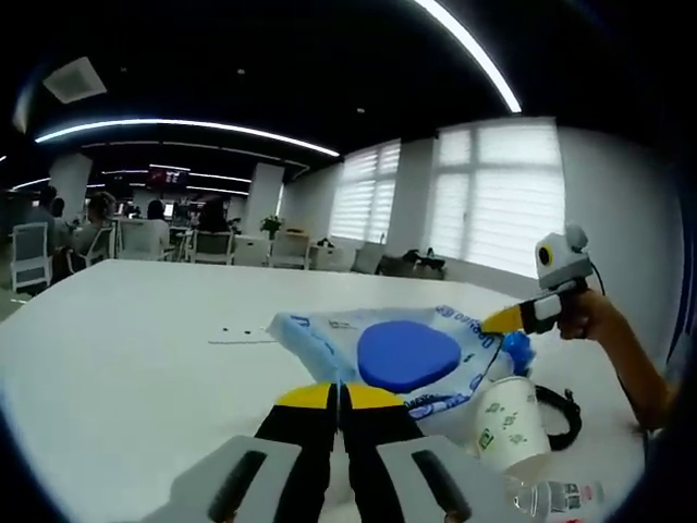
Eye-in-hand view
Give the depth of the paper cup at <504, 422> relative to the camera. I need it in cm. 10.9 cm
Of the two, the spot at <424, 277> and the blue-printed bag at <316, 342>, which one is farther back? the spot at <424, 277>
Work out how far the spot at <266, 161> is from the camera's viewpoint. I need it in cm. 458.1 cm
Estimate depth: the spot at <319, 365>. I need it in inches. 5.4 in
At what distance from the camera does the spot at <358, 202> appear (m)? 3.763 m
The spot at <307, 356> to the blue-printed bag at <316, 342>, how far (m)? 0.011 m
